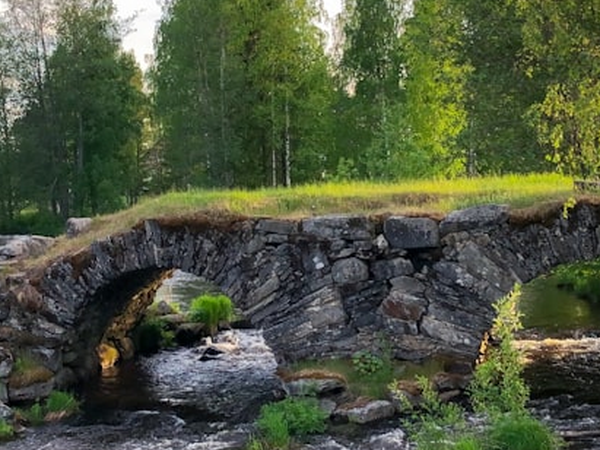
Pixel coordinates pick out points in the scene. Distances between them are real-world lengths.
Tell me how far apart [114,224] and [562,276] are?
1436cm

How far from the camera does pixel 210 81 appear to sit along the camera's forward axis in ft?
115

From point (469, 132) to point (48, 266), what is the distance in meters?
16.1

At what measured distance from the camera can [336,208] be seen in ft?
48.6

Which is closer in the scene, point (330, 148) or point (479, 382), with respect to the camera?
point (479, 382)

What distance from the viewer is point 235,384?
51.7ft

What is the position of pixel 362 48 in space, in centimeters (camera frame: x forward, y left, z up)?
(3530, -250, 721)

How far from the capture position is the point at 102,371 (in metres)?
16.8

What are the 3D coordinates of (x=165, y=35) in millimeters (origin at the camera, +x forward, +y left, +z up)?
(36722, 5900, 8256)

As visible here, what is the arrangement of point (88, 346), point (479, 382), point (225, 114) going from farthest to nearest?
1. point (225, 114)
2. point (88, 346)
3. point (479, 382)

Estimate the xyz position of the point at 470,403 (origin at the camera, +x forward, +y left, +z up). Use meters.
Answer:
(13.36, -2.58, -2.74)

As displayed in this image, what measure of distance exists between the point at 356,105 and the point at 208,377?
70.6 feet

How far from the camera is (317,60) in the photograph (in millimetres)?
36152

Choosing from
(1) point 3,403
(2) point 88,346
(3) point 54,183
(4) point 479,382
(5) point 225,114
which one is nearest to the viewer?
(4) point 479,382

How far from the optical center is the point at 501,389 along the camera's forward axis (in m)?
11.5

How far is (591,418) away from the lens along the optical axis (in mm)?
12576

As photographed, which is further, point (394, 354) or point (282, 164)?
point (282, 164)

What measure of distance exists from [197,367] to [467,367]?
6.02 meters

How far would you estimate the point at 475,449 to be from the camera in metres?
10.0

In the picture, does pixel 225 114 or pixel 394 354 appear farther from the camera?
pixel 225 114

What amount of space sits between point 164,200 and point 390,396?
19.1ft

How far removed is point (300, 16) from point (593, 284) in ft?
60.2

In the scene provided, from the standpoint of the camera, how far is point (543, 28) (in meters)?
19.9
